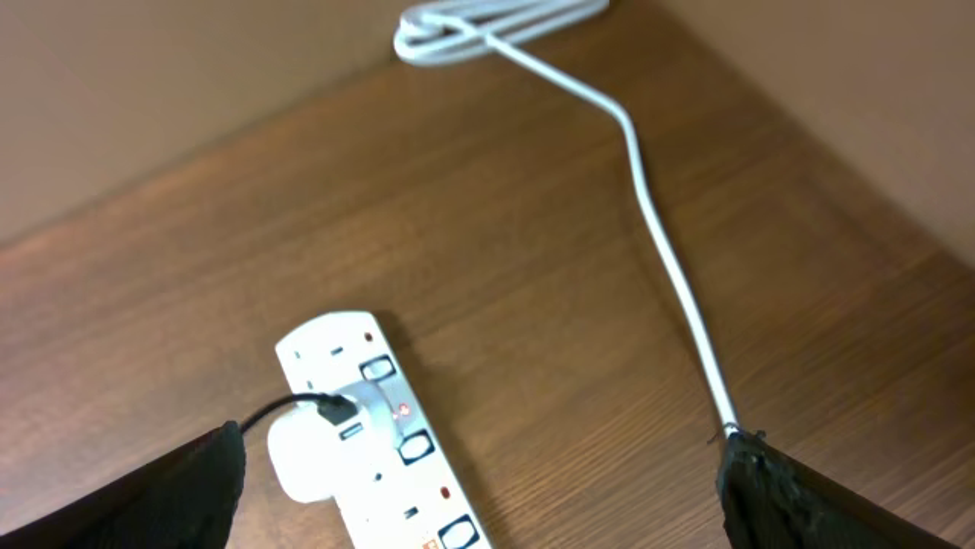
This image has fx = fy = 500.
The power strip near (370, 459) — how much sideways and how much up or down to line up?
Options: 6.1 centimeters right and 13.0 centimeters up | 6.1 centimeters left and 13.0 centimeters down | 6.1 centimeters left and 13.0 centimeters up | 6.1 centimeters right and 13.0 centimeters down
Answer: 6.1 centimeters left and 13.0 centimeters down
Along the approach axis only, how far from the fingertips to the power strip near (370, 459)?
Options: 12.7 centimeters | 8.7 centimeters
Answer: 12.7 centimeters
